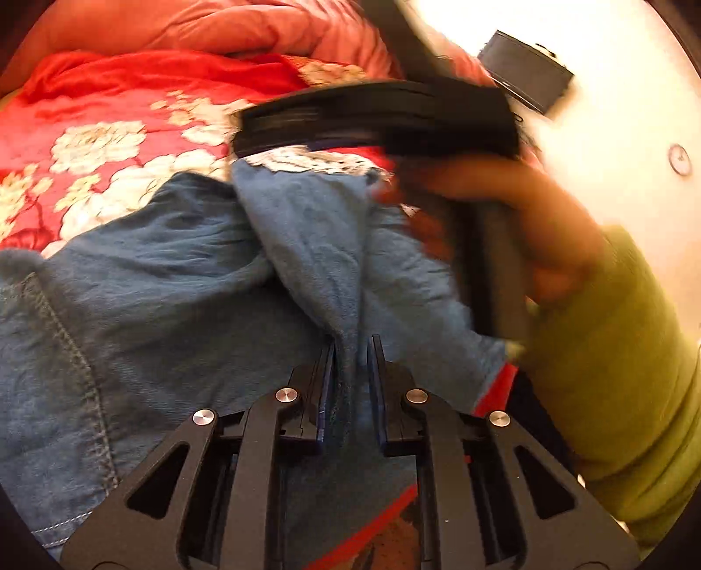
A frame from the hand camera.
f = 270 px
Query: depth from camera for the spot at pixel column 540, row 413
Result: About 19.9 cm from the camera.
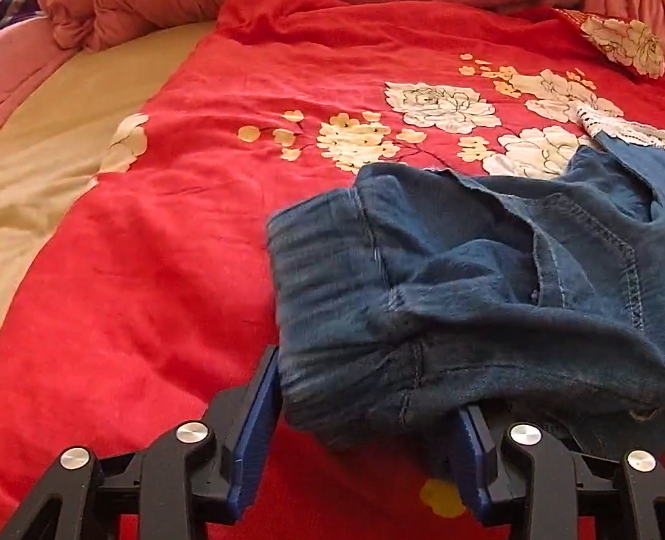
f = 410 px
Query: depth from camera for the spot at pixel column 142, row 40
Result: About 57.0 cm from the camera.
